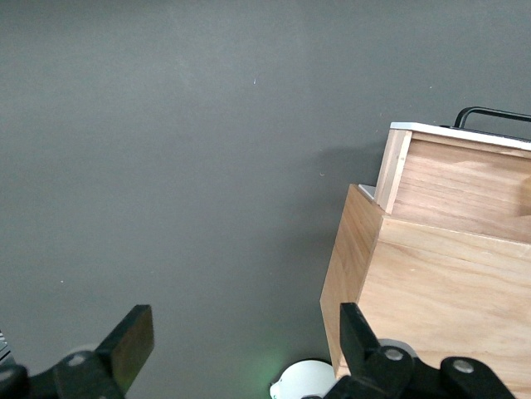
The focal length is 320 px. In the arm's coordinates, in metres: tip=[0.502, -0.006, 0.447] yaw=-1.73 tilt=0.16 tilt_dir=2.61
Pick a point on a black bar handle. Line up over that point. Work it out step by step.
Black bar handle: at (479, 110)
Spot straight below the gripper: (276, 178)
Offset right in the image ~ 0.272 m
Offset up in the image ~ 0.111 m
Image right, in the arm's axes = (cos(yaw), sin(yaw)) = (cos(-1.73), sin(-1.73)) = (-0.159, -0.987)
Image up, in the arm's axes = (-sin(yaw), cos(yaw)) = (0.987, -0.159)
Move = offset right * image right + offset up * image up = 0.272 * (-0.159, -0.987) + 0.111 * (0.987, -0.159) = (0.066, -0.286) m
Target = tip + move = (0.502, -0.006) + (0.066, -0.286) = (0.568, -0.292) m
Distance to move = sqrt(0.066**2 + (-0.286)**2) = 0.294 m
Lined up already (within 0.02 m)? 0.294 >= 0.02, so no
